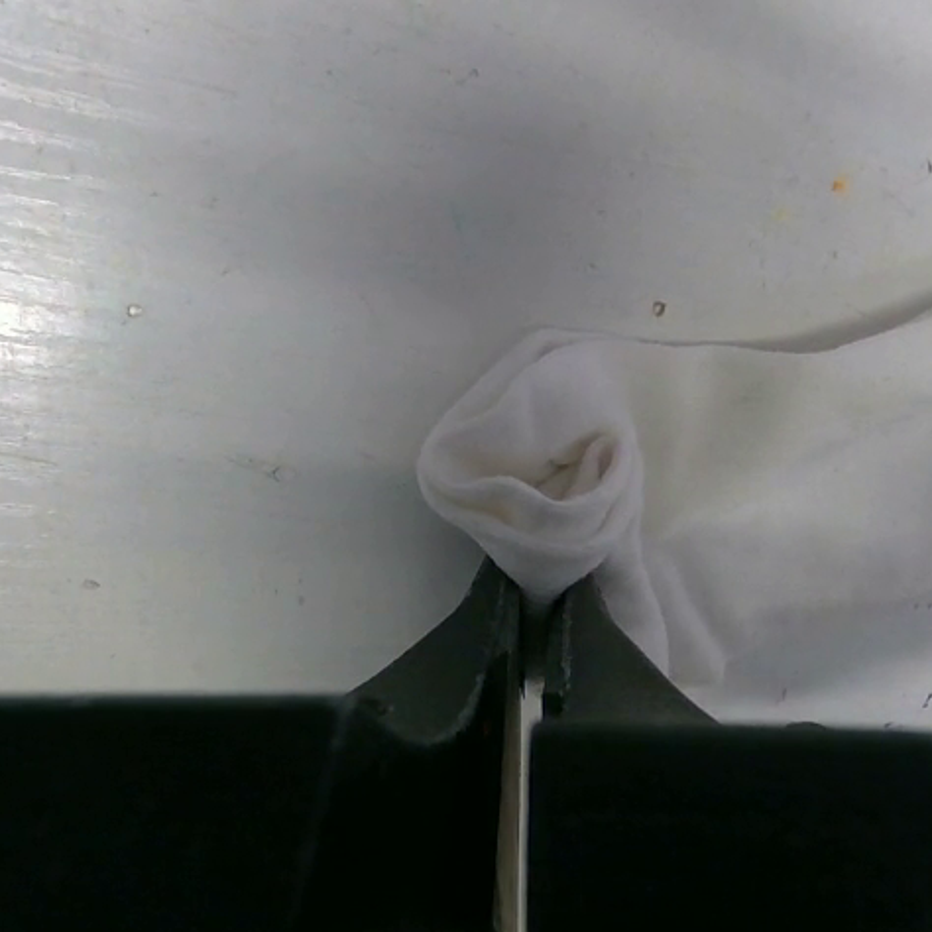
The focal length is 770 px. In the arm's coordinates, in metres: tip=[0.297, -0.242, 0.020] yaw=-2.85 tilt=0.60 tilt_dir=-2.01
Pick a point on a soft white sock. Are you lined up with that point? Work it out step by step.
Soft white sock: at (736, 486)
Spot straight below the gripper: (527, 540)
Gap right in the image ≈ 0.046 m
Gap up in the image ≈ 0.005 m
Image right, in the arm's axes = (cos(yaw), sin(yaw)) = (cos(-2.85), sin(-2.85)) = (-0.958, -0.287)
Image up, in the arm's axes = (-sin(yaw), cos(yaw)) = (0.287, -0.958)
Move = gap right · image right + gap up · image up = 0.046 · (-0.958, -0.287) + 0.005 · (0.287, -0.958) = (-0.043, -0.018) m
New position = tip + move = (0.297, -0.242) + (-0.043, -0.018) = (0.254, -0.260) m
Length of the move = √((-0.043)² + (-0.018)²) = 0.047 m
Lined up (within 0.02 m)? 0.047 ≥ 0.02, so no
